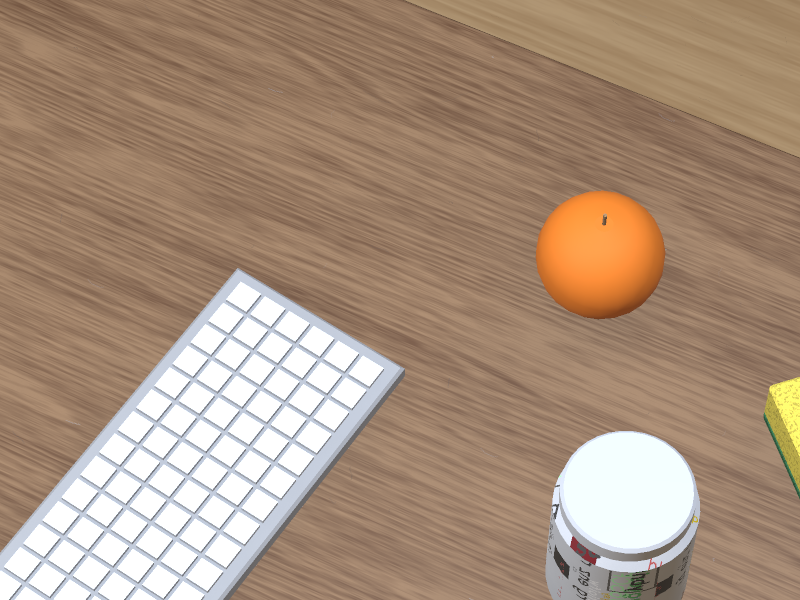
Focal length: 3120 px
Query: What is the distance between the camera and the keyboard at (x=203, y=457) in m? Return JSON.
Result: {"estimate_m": 1.93}
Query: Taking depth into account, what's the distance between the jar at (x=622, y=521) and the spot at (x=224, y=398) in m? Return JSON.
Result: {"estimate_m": 0.29}
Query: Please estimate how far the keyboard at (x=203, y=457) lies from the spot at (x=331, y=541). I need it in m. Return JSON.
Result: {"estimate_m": 0.10}
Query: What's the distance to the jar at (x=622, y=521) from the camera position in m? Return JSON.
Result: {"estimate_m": 1.80}
